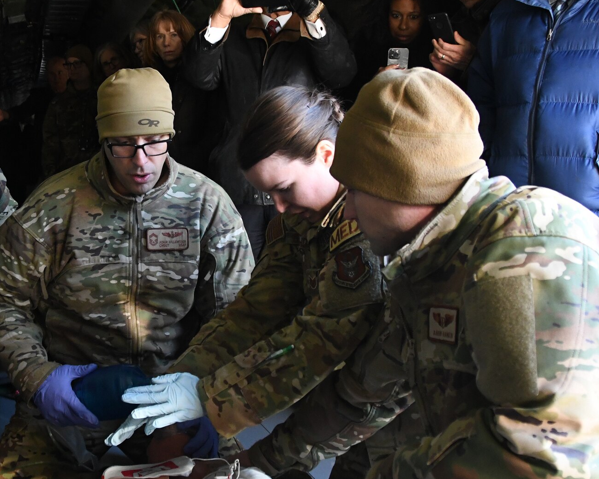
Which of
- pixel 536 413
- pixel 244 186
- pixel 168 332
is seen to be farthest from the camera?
pixel 244 186

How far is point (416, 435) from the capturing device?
6.25 feet

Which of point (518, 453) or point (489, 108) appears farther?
point (489, 108)

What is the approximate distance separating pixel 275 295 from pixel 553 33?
137 centimetres

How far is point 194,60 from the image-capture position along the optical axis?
3.40 metres

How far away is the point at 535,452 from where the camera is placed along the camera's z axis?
1106mm

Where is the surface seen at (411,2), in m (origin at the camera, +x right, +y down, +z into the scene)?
(0.48, -1.02, 3.33)

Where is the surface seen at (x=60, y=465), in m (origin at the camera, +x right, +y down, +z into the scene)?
(-0.78, 0.73, 2.42)

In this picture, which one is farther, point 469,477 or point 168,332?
point 168,332

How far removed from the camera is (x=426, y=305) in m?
1.40

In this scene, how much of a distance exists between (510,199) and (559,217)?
0.31ft

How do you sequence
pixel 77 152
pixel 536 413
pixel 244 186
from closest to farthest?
pixel 536 413, pixel 244 186, pixel 77 152

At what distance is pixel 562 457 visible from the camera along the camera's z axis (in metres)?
1.10

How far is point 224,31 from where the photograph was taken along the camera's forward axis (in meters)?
3.32

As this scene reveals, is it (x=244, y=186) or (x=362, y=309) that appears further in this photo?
(x=244, y=186)

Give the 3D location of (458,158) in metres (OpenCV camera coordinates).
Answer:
(0.26, -0.13, 1.29)

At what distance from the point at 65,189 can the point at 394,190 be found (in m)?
1.52

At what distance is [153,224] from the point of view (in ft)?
8.22

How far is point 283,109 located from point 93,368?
98 centimetres

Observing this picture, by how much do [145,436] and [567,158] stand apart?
1657 mm

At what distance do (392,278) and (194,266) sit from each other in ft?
4.07

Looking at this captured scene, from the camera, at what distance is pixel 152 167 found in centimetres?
242

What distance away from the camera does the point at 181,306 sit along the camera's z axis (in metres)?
2.57
